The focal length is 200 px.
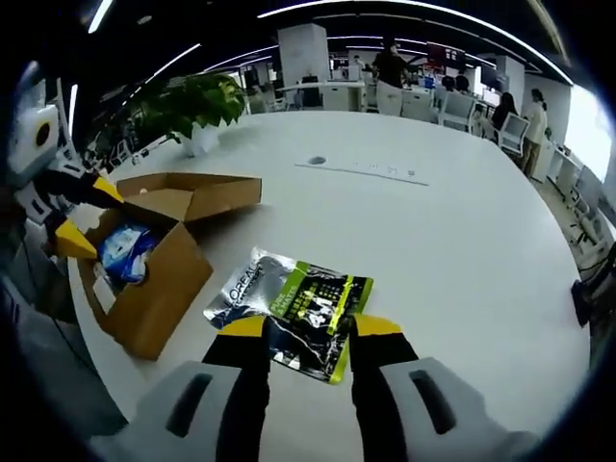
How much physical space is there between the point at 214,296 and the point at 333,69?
19.093 feet

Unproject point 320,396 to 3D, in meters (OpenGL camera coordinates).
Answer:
(0.010, -0.150, -0.135)

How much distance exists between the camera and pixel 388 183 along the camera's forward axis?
1.170 ft

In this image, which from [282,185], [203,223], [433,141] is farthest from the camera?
[433,141]

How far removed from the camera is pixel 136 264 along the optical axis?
0.198 m

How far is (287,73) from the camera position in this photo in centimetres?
422.7

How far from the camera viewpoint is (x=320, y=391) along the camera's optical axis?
138 mm

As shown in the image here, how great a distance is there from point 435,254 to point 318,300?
16.6 cm

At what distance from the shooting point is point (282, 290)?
0.220 m

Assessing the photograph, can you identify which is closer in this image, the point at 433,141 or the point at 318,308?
the point at 318,308

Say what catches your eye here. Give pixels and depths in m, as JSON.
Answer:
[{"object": "box", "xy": [154, 280], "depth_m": 0.159}]

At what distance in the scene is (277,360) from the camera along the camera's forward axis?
0.163 m

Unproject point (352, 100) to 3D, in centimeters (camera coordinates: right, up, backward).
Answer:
(66.4, 193.0, -260.1)

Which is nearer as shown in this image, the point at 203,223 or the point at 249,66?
the point at 203,223

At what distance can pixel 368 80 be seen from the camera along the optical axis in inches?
85.49

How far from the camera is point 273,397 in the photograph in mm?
135

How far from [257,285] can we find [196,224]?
0.614 feet

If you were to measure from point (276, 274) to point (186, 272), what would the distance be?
110 millimetres
